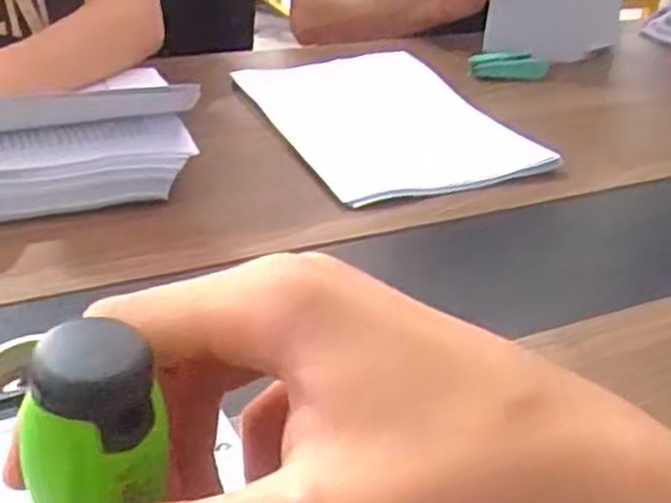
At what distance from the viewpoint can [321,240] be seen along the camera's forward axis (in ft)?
2.006

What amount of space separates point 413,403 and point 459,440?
1.2cm

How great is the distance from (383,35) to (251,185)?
564 millimetres

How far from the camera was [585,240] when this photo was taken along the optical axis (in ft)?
2.813

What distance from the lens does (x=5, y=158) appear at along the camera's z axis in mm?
618

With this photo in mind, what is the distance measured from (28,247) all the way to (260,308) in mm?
449

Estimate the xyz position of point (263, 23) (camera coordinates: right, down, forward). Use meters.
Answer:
(-0.206, -0.649, 2.279)

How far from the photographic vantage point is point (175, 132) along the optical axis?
670 mm

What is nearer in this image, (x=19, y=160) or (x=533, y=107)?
(x=19, y=160)

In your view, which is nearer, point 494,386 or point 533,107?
point 494,386

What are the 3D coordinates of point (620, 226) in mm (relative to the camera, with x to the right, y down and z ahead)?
(307, -27, 854)

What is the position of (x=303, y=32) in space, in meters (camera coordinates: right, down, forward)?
(-0.049, -0.332, 1.212)

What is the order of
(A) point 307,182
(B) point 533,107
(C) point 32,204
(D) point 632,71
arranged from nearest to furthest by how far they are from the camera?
(C) point 32,204, (A) point 307,182, (B) point 533,107, (D) point 632,71

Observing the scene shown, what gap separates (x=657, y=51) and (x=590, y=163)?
1.881ft

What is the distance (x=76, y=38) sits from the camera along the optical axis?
0.754 metres

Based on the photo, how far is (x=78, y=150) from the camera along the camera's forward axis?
63.6cm

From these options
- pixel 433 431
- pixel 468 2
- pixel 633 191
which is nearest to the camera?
pixel 433 431

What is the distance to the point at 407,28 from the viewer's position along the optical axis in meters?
1.125

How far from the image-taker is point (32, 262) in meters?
0.558

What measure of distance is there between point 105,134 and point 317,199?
18.0cm

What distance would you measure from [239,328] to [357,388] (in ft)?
0.098

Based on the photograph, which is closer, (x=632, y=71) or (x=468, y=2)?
(x=468, y=2)

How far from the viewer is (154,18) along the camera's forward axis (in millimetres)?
836
